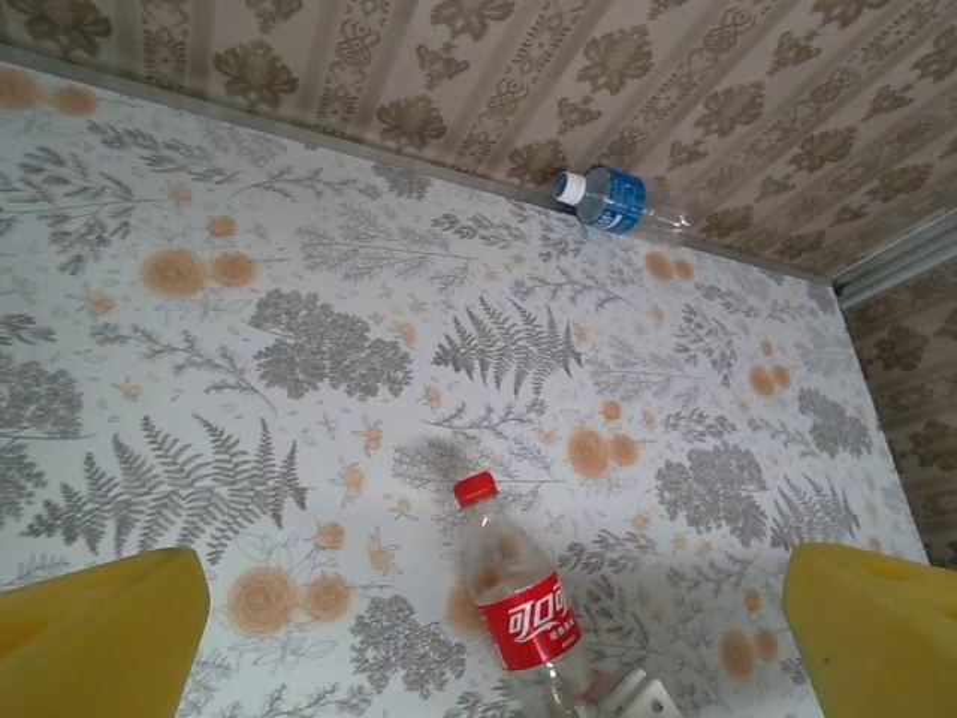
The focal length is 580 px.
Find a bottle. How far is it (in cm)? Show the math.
Pixel: (513, 582)
Opposite edges: (482, 615), (560, 583)
Apparent span = sqrt((560 - 482)^2 + (615 - 583)^2) = 84 px
True span ≈ 5.5 cm
Distance from the camera = focal length * true span / apparent span = 580 * 5.5 / 84 = 38.0 cm
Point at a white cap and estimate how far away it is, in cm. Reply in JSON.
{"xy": [570, 186], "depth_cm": 59.4}
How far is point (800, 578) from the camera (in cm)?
9.0
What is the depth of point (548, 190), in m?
0.653
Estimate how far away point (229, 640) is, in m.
0.350
